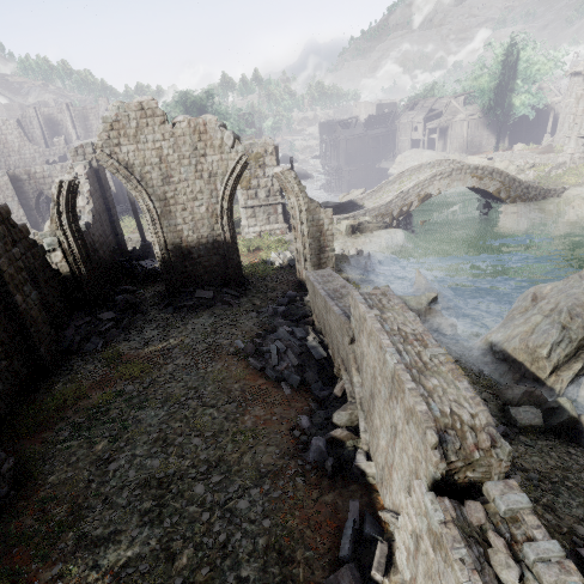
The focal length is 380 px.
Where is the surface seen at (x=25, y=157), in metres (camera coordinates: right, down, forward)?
(-33.29, -16.59, 49.81)

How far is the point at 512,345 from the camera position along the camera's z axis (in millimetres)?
11894

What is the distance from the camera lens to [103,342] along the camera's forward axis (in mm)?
13667

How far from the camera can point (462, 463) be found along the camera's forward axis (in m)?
4.10

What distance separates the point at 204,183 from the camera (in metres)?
15.4

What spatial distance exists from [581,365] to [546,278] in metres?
13.3

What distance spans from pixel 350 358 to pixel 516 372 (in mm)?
6532

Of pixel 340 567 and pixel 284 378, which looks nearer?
pixel 340 567

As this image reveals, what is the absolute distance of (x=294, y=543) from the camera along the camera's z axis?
5719mm

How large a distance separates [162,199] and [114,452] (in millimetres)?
10141

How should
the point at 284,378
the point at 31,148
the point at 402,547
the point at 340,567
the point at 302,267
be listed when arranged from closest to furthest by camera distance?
1. the point at 402,547
2. the point at 340,567
3. the point at 284,378
4. the point at 302,267
5. the point at 31,148

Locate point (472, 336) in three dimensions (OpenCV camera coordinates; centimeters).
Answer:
(736, 188, 1546)

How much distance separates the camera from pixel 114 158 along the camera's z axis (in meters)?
14.4

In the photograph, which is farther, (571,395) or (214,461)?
(571,395)

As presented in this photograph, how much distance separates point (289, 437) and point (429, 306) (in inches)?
406

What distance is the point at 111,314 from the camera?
15.4 m

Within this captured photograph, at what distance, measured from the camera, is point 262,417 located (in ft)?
29.0

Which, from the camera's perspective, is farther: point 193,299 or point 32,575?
point 193,299

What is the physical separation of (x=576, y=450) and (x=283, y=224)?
2187 centimetres

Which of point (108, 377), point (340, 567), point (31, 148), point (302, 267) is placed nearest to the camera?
point (340, 567)

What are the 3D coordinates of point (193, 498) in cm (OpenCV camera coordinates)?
(-183, 383, 680)

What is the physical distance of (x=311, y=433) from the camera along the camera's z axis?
8.11 metres

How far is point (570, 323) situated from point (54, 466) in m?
13.9
